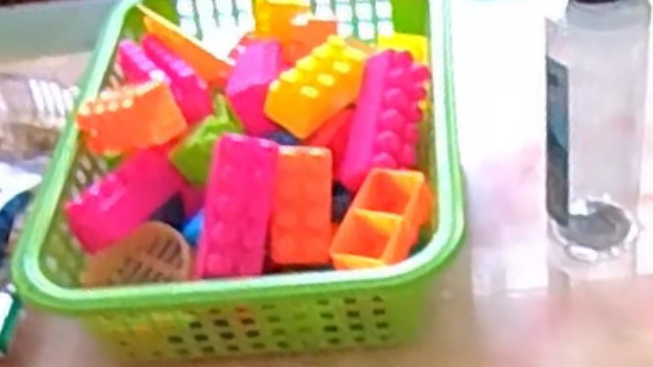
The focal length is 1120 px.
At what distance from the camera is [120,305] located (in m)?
0.553

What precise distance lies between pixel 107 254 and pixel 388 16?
0.258m

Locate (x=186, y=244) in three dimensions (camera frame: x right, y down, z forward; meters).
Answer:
(-0.071, 0.031, 0.587)

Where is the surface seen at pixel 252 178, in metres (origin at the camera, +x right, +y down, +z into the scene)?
(-0.036, -0.003, 0.566)

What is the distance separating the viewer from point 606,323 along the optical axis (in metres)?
0.574

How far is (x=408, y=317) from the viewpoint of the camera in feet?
1.852

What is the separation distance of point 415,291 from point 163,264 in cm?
14.3

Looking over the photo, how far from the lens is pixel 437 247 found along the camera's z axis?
530 mm

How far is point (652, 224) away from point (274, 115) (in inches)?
9.12

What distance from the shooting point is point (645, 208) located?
0.656 m

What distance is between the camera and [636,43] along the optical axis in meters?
0.552

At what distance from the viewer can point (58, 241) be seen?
1.961 ft

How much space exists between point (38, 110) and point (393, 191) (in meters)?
0.305

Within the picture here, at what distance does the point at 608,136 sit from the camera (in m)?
0.574

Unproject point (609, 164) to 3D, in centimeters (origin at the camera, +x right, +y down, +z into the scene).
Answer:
(15.1, -1.0, 58.6)

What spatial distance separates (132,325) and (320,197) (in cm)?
11.3

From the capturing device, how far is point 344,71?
0.632m

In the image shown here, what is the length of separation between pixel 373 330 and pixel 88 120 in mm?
208
